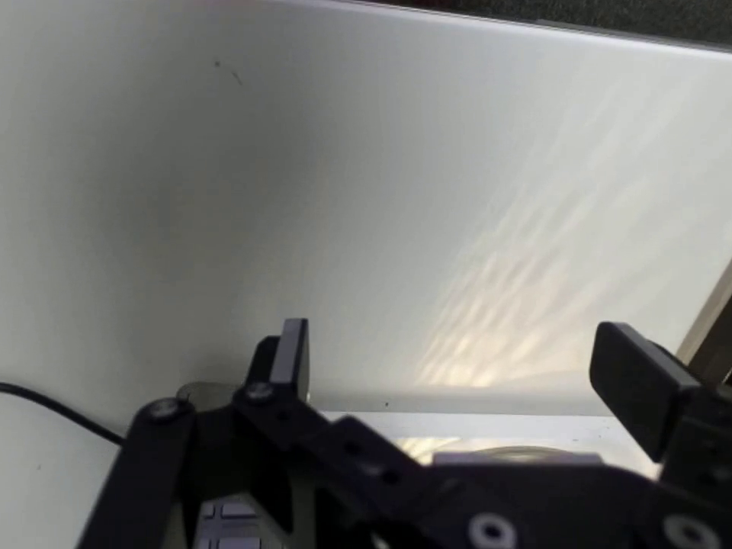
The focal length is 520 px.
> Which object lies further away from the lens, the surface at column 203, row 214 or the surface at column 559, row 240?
the surface at column 559, row 240
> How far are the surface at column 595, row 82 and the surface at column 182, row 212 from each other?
27.9 cm
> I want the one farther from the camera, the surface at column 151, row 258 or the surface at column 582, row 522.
the surface at column 151, row 258
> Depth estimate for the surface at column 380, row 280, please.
38.8 cm
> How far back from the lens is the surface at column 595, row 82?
33.9 cm
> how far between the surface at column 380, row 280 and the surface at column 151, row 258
16.2 cm
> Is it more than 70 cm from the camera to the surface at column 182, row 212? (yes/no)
no
